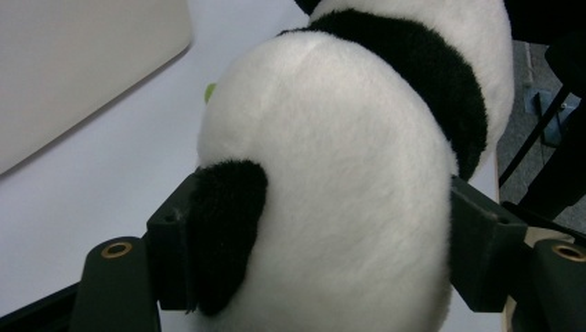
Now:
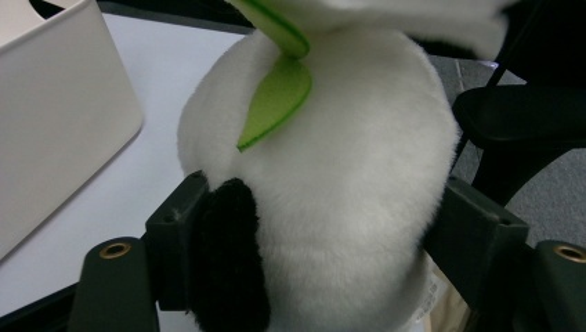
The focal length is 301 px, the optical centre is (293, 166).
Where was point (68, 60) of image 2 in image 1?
out of view
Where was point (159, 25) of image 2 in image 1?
out of view
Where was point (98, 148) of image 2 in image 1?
[144, 55]
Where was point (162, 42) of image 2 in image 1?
out of view
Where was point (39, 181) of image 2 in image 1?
[82, 73]
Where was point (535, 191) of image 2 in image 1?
out of view
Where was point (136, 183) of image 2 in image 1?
[178, 97]
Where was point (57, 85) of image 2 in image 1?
out of view
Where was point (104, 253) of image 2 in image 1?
on the gripper
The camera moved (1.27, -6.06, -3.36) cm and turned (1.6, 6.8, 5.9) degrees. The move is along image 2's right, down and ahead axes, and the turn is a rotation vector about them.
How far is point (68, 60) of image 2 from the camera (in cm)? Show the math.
Match in image 1: out of view, so can't triangulate
Estimated depth ≈ 22.7 cm
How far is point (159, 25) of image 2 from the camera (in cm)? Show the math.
Match in image 1: out of view, so can't triangulate
Estimated depth ≈ 45.9 cm
